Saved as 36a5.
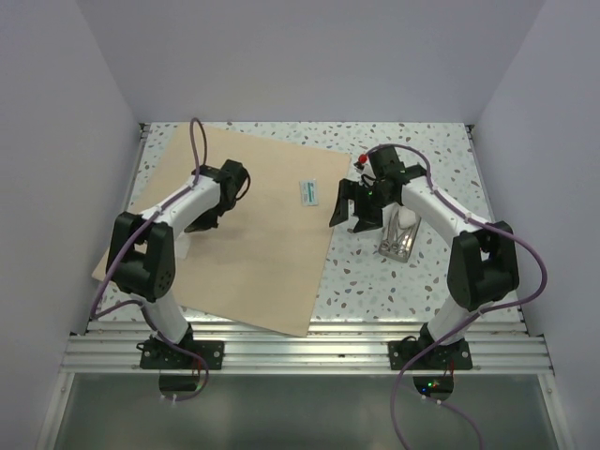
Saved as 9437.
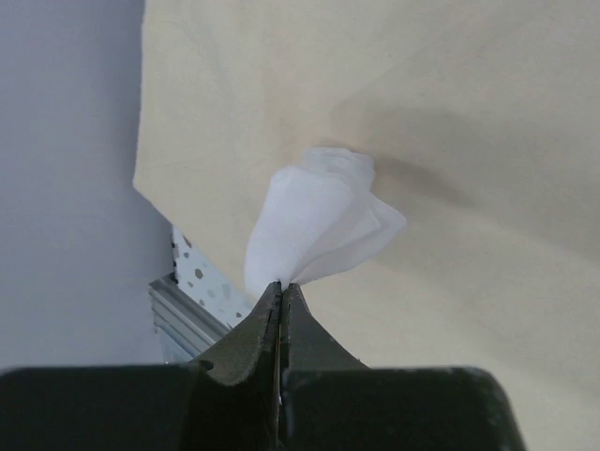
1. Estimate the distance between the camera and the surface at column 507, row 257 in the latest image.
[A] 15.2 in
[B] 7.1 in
B
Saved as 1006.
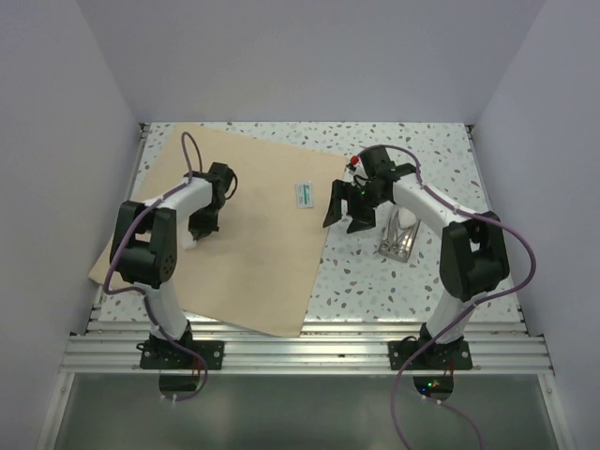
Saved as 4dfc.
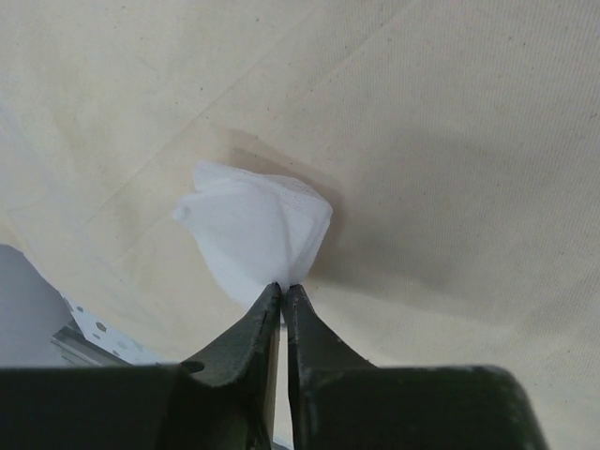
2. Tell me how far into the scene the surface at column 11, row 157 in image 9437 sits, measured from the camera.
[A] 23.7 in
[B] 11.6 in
B
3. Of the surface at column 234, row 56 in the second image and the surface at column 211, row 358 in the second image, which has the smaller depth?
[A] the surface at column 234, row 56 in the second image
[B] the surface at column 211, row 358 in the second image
B
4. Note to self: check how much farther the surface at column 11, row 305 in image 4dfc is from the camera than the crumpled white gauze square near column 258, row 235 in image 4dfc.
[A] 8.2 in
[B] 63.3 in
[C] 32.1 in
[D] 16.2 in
A
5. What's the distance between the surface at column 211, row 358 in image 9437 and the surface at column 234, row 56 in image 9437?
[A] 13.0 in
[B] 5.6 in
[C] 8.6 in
C
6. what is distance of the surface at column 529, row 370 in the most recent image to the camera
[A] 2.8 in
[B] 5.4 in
B
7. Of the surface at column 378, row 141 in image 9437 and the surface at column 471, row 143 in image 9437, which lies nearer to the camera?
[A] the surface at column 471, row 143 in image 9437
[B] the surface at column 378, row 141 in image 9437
A
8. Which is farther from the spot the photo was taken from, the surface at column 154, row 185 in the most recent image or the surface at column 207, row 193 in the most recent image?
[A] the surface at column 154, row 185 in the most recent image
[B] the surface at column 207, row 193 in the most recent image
A
